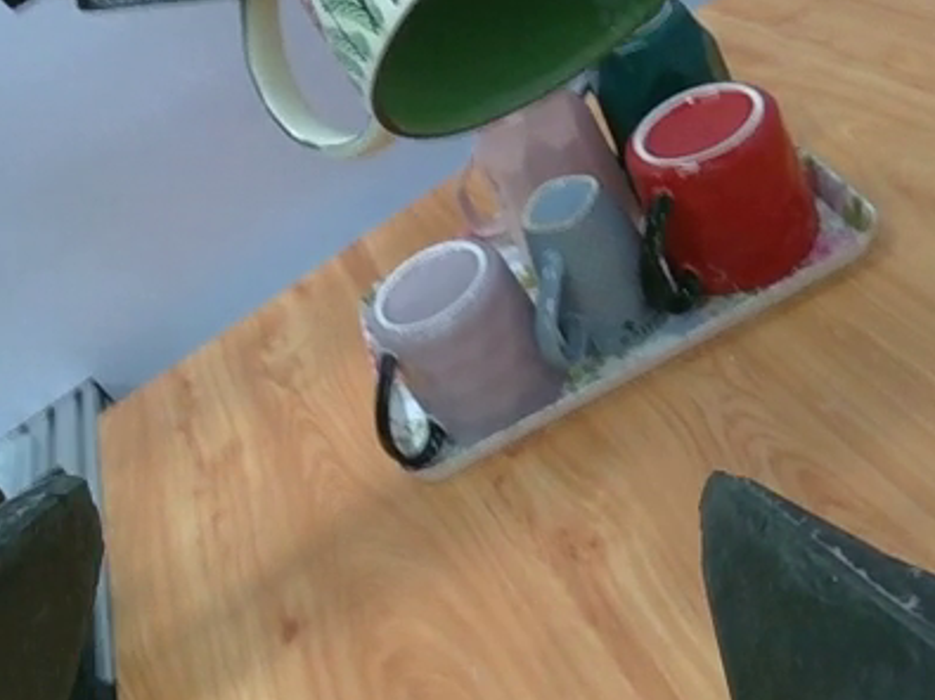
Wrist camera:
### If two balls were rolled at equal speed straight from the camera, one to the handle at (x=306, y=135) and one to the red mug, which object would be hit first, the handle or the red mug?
the handle

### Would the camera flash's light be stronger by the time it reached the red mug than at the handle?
no

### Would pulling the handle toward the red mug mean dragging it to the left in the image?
no

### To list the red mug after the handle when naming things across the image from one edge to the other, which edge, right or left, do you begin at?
left

